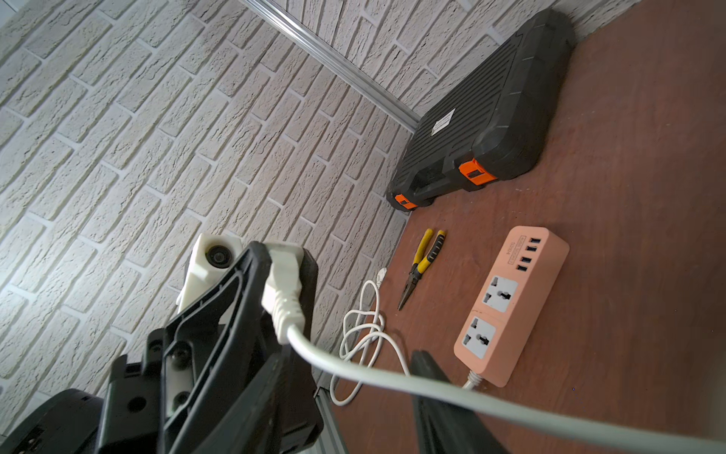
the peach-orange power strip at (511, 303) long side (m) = 0.160
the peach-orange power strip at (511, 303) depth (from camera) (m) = 0.261
